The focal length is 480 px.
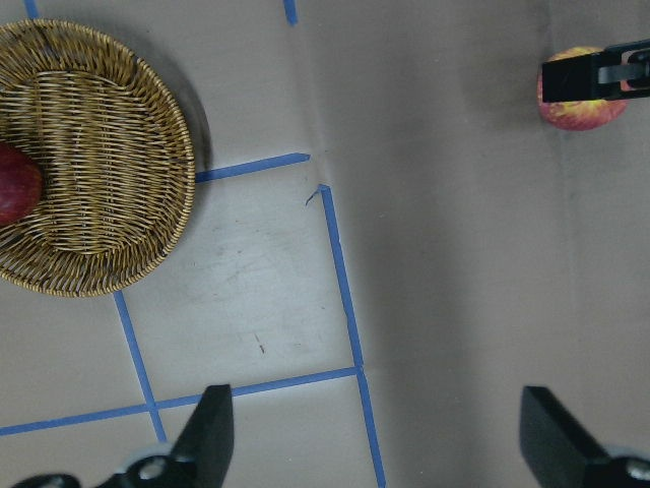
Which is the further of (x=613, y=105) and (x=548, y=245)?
(x=548, y=245)

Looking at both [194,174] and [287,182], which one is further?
[287,182]

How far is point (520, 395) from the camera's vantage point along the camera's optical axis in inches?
21.42

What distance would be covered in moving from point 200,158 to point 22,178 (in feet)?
0.514

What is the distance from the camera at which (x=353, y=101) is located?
0.456 metres

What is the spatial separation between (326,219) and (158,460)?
38.5 cm

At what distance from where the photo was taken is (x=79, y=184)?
46.7 centimetres

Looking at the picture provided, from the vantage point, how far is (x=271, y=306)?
0.506m

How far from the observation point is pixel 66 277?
47.0 cm

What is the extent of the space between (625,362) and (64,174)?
62.6cm

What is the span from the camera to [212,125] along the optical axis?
18.12 inches

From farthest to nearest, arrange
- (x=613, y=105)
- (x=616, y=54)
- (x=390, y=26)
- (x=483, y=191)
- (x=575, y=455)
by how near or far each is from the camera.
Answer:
1. (x=483, y=191)
2. (x=390, y=26)
3. (x=613, y=105)
4. (x=616, y=54)
5. (x=575, y=455)

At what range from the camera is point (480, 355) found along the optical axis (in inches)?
20.52

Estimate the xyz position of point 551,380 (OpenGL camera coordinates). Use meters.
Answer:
(0.244, -0.153, -0.531)

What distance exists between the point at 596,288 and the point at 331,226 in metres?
0.291

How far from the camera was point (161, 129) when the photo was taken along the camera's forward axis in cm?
44.9

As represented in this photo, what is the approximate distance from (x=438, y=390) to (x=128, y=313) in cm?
34.9

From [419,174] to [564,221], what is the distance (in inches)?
6.21

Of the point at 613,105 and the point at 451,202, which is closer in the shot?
the point at 613,105

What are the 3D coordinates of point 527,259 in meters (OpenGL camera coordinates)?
(0.202, -0.016, -0.496)

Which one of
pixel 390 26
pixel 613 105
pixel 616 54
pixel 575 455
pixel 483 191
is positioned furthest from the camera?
pixel 483 191

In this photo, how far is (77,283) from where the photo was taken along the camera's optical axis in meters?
0.470

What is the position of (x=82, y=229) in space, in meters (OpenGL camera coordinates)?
(-0.254, 0.015, -0.478)
